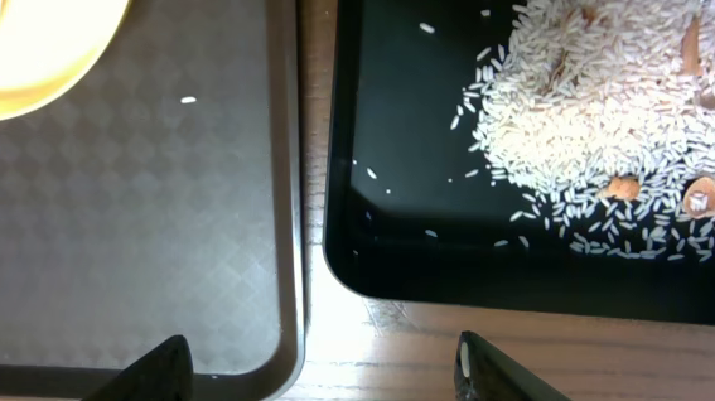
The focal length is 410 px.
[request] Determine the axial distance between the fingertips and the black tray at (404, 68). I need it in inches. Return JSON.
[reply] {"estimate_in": 4.6}
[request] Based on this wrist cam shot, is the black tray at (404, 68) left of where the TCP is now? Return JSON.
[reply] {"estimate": false}
